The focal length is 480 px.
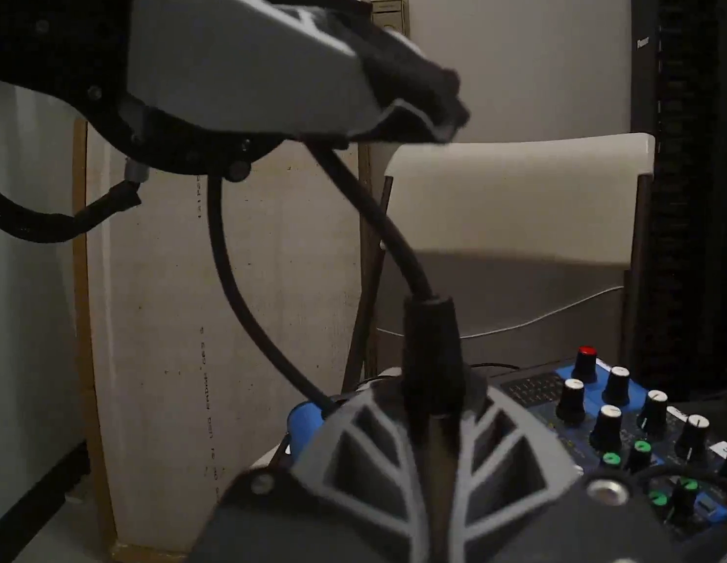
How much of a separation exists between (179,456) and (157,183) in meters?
0.58

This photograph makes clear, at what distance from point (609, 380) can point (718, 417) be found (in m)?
0.13

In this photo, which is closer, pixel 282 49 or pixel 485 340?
pixel 282 49

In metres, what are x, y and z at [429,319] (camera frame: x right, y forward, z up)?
(0.014, 0.106, -0.008)

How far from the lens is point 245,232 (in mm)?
986

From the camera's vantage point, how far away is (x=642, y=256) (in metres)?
0.63

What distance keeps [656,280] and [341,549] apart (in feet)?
3.52

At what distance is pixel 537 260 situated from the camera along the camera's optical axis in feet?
2.50

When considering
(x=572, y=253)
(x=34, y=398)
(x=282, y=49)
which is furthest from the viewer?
(x=34, y=398)

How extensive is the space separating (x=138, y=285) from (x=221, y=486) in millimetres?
462

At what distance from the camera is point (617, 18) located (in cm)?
90.8

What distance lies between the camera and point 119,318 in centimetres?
104.6

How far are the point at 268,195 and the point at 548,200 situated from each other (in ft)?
1.79

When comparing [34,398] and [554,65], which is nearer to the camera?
[554,65]

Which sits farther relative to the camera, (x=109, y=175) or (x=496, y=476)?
(x=109, y=175)

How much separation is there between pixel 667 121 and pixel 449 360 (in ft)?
3.29

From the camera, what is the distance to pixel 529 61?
0.96 m

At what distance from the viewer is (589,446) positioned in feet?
0.68

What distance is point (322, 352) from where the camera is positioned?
3.230 feet

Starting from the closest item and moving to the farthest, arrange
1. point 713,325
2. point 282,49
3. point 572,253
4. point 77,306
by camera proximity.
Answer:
1. point 282,49
2. point 572,253
3. point 713,325
4. point 77,306

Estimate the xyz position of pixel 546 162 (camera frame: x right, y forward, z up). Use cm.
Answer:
(29.7, 74.3, 19.7)

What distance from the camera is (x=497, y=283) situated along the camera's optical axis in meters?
1.11

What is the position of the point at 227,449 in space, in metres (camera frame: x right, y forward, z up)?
(-0.293, 1.031, -0.355)
